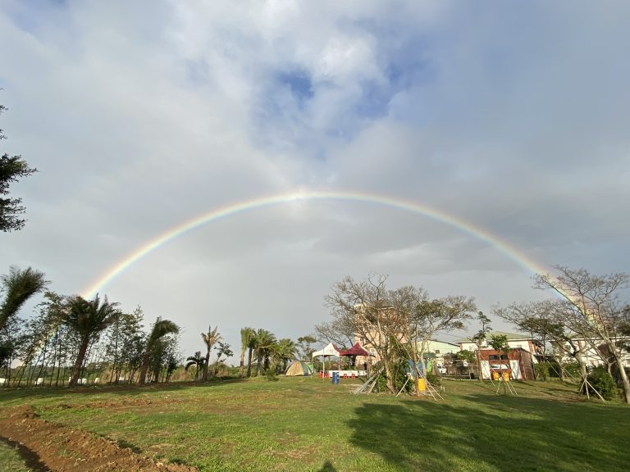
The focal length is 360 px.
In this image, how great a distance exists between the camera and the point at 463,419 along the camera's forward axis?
12695 millimetres

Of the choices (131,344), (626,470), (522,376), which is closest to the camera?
(626,470)

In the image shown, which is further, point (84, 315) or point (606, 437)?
point (84, 315)

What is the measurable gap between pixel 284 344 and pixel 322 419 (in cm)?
5089

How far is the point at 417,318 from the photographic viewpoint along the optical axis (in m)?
32.5

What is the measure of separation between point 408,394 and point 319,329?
28759 millimetres

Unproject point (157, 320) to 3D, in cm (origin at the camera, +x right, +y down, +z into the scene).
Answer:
(-1575, 851, 3581)

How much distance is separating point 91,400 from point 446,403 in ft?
57.4

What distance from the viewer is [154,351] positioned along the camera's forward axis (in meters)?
37.6

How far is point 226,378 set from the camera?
44000mm

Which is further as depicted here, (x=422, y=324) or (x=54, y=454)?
(x=422, y=324)

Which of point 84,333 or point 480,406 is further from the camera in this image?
point 84,333

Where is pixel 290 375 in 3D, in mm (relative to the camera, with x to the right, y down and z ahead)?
(-3506, 20262, 51750)

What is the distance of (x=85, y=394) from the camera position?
20797 millimetres

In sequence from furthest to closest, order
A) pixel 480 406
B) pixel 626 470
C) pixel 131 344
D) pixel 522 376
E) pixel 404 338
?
pixel 522 376 > pixel 131 344 > pixel 404 338 > pixel 480 406 > pixel 626 470

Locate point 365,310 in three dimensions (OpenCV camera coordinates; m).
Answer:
(3.85, 5.66, 27.25)

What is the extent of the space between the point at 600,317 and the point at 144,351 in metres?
39.7

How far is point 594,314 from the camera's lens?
2402 centimetres

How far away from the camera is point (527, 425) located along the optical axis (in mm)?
11609

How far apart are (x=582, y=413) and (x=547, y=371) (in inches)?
1370

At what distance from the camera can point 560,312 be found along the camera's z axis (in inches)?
1033

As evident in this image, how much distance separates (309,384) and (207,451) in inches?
1037

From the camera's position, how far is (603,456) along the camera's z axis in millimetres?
7949
